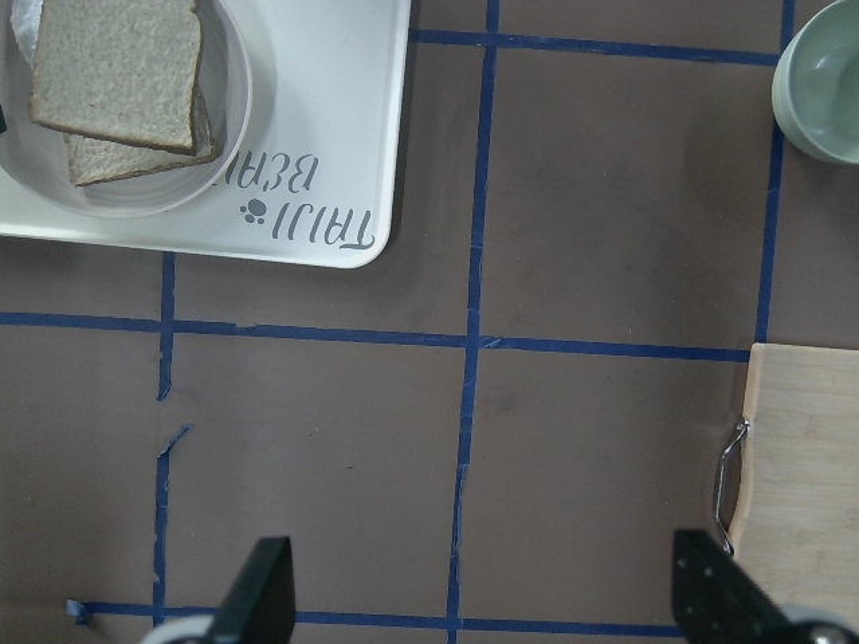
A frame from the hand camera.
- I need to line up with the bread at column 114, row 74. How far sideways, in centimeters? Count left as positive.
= 23.7
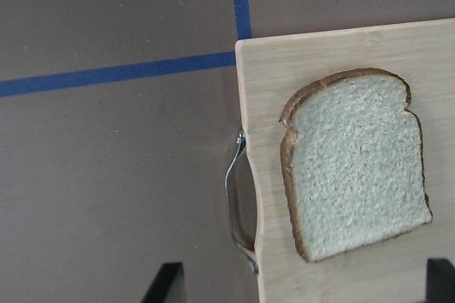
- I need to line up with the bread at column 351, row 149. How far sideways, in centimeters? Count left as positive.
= -4.5
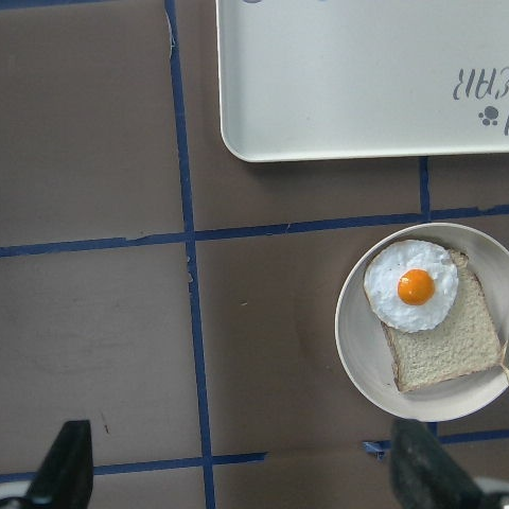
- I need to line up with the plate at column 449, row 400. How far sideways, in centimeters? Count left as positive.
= -23.9
